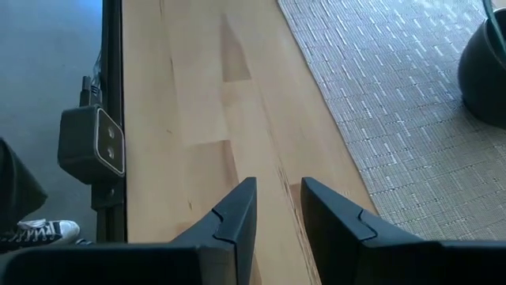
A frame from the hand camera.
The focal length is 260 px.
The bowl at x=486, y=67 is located 26.9 centimeters from the end effector's fingertips.
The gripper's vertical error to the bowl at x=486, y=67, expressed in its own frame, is 3.8 centimeters up.
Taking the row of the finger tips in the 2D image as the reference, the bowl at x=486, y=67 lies above it.
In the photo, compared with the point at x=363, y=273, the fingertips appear higher.
